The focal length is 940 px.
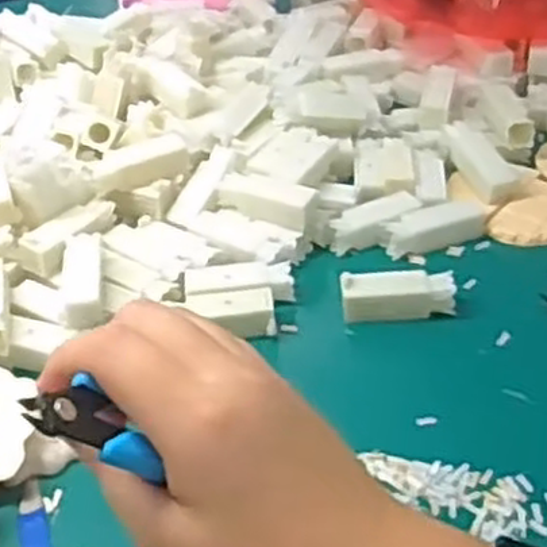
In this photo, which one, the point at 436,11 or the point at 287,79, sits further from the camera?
the point at 436,11

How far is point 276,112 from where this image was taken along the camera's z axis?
0.623 metres

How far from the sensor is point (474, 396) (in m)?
0.471

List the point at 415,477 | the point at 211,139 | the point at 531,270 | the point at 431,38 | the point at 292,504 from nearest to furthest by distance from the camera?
the point at 292,504
the point at 415,477
the point at 531,270
the point at 211,139
the point at 431,38

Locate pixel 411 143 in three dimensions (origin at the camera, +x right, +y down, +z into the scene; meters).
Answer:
(0.093, -0.088, 0.632)

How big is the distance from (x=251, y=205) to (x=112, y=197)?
0.279ft

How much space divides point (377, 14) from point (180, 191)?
0.270m

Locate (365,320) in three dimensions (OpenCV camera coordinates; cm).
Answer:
(5.0, 2.5, 51.7)

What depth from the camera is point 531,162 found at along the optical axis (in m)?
0.625

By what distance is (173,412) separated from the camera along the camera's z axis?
30.2 cm

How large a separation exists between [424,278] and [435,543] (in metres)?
0.221

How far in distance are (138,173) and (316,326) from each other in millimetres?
145

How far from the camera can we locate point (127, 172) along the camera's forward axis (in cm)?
56.3

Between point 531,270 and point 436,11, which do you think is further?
point 436,11

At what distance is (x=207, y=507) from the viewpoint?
0.302 metres

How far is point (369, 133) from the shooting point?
64.2 centimetres

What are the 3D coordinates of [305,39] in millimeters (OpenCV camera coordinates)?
(25, -182, 720)

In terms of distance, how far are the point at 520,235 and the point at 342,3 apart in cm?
31.9

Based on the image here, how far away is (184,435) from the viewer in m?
0.300

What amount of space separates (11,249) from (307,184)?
7.21 inches

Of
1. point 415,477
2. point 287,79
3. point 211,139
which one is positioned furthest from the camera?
point 287,79

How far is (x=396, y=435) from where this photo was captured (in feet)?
1.488

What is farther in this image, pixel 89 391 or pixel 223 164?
pixel 223 164
